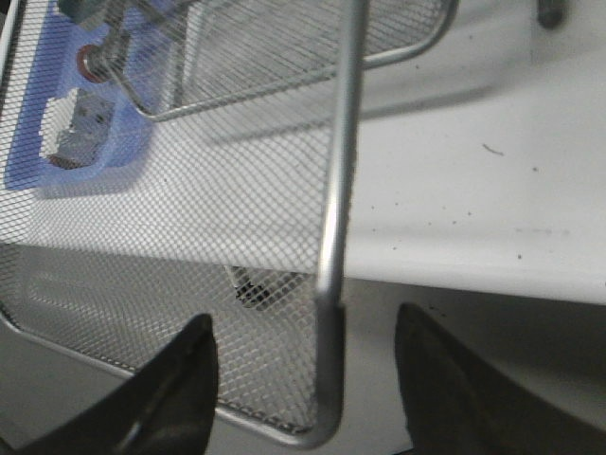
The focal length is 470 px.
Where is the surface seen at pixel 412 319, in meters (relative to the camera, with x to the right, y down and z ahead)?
(0.025, 0.023, 0.103)

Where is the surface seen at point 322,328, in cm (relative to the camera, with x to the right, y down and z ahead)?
(0.5, 2.4, 10.2)

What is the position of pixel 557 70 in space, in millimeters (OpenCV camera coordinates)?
(111, -63, 202)

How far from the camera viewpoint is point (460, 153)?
0.222 m

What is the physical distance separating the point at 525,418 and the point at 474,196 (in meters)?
0.158

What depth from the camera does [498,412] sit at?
6.8 centimetres

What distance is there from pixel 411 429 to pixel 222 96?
227 mm

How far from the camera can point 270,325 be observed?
0.206m

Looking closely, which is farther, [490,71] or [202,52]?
[202,52]

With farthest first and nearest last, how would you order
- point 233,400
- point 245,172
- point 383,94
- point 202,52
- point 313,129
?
point 202,52, point 245,172, point 313,129, point 383,94, point 233,400

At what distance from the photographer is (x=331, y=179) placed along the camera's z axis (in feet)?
0.339

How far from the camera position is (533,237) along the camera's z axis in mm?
193

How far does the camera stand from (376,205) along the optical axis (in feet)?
0.803

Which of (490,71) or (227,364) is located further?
(490,71)

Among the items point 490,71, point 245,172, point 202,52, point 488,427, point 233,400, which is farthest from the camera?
point 202,52

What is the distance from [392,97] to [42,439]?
0.748ft

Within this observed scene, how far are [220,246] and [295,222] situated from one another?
67mm

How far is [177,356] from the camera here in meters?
0.090

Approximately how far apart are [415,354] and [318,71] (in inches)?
6.63

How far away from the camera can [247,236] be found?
0.303 m

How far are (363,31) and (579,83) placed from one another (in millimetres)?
135

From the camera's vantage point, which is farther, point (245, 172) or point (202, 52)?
point (202, 52)

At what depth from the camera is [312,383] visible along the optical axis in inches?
5.73
